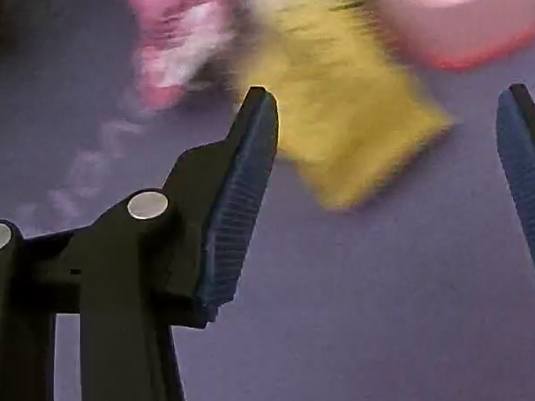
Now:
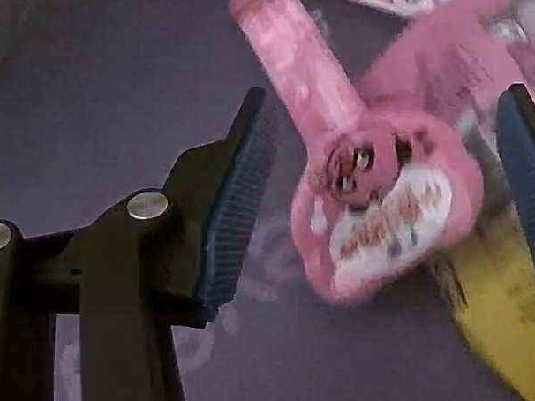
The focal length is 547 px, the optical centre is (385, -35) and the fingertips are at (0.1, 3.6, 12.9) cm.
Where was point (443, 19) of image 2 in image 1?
out of view
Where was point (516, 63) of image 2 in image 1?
out of view
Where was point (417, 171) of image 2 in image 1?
[197, 12]
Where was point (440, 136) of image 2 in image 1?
out of view
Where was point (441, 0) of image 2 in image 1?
out of view
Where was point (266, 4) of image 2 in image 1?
out of view
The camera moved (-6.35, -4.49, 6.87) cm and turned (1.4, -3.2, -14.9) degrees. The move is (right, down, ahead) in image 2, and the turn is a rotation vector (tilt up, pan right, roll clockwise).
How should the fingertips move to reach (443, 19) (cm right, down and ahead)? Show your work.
In image 1: out of view, so can't triangulate
Depth: about 15.7 cm
Right of the camera = (x - centre x) * depth / focal length = (443 - 385) * 15.7 / 547 = 1.7 cm
Down from the camera = (y - centre y) * depth / focal length = (19 - (-35)) * 15.7 / 547 = 1.5 cm
Offset = (right, down, depth) - fingertips = (1.7, 1.5, 15.7) - (0.1, 3.6, 12.9) = (1.6, -2.1, 2.8) cm
Is that point where the fingertips would close? no
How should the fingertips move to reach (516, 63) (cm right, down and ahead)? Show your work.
In image 1: out of view, so can't triangulate
Depth: about 13.9 cm
Right of the camera = (x - centre x) * depth / focal length = (516 - 385) * 13.9 / 547 = 3.3 cm
Down from the camera = (y - centre y) * depth / focal length = (63 - (-35)) * 13.9 / 547 = 2.5 cm
Offset = (right, down, depth) - fingertips = (3.3, 2.5, 13.9) - (0.1, 3.6, 12.9) = (3.2, -1.1, 1.0) cm
Is that point where the fingertips would close? maybe
